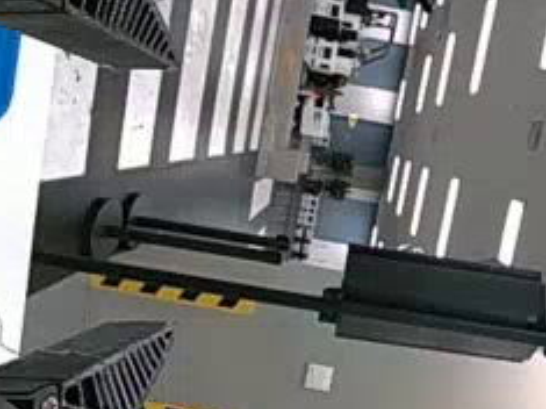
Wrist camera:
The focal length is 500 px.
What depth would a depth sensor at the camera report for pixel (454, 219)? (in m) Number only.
5.93

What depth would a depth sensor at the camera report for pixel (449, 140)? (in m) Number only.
6.81

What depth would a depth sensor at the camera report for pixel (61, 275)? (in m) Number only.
2.20

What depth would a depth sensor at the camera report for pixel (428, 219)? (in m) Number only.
7.08

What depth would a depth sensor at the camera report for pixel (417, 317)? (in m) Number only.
1.58

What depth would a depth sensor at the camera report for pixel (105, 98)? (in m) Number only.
2.28

